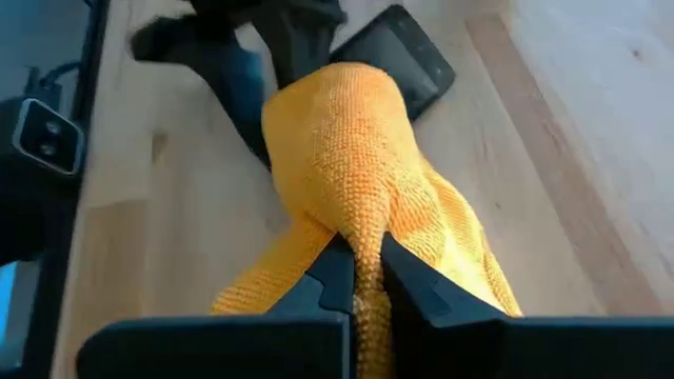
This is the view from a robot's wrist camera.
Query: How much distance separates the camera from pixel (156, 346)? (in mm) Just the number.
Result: 34
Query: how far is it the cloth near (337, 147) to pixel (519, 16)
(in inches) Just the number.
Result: 10.3
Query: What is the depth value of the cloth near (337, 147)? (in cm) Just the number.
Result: 11.5
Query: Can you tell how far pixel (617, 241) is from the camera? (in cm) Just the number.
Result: 20.1
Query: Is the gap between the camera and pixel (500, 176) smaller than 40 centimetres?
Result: Yes.
